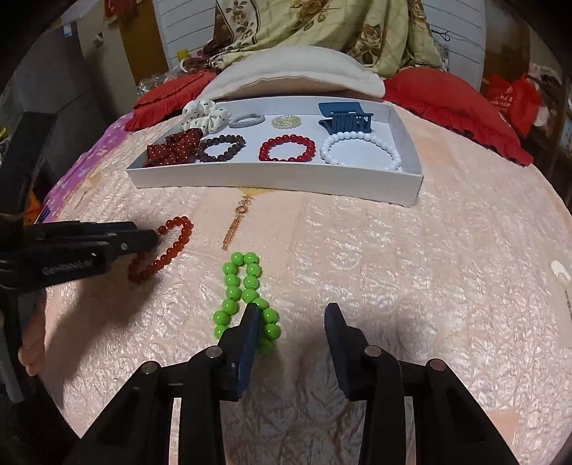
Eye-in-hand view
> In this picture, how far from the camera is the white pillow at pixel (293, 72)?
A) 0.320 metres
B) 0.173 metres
A)
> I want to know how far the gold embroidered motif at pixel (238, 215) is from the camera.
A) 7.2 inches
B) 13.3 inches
A)
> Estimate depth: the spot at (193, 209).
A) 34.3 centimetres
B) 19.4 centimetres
B)
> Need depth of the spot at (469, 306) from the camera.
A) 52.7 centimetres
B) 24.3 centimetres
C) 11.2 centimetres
C)
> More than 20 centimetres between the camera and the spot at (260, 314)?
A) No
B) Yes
A)
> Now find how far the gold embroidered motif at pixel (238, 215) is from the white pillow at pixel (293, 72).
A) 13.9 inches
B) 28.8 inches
A)
